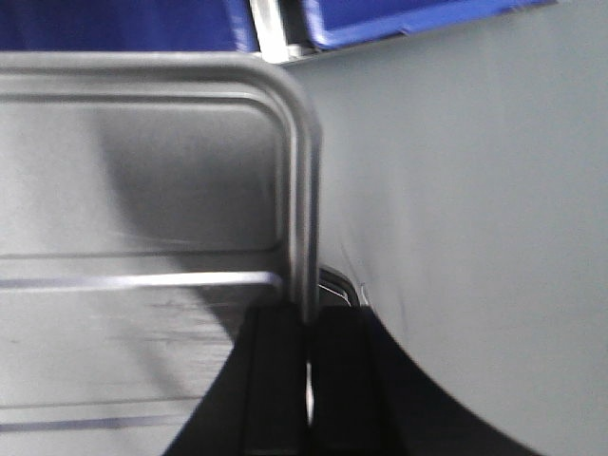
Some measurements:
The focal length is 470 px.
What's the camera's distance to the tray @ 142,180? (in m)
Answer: Close to 0.115 m.
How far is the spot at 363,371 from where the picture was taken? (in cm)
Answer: Maybe 8.6 cm.
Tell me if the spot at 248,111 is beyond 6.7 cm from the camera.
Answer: yes
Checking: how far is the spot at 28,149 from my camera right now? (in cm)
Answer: It's roughly 11.2 cm from the lens.
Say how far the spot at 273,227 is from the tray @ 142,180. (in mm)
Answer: Roughly 34 mm.
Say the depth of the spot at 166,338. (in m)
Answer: 0.139 m.
